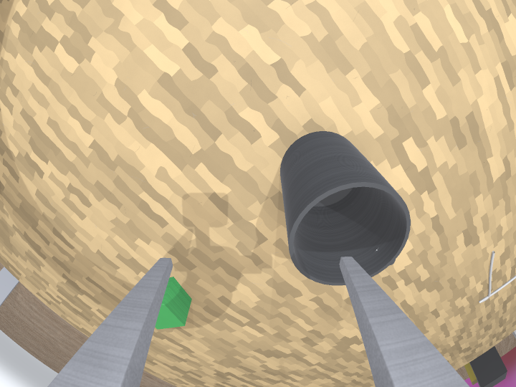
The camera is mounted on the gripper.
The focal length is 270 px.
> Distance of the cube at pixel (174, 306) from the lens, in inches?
Approximately 12.4 inches.
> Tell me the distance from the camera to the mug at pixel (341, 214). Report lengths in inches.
Approximately 10.0 inches.
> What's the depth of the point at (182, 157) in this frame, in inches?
Around 10.3 inches.
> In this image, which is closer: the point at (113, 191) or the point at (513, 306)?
The nearer one is the point at (113, 191).
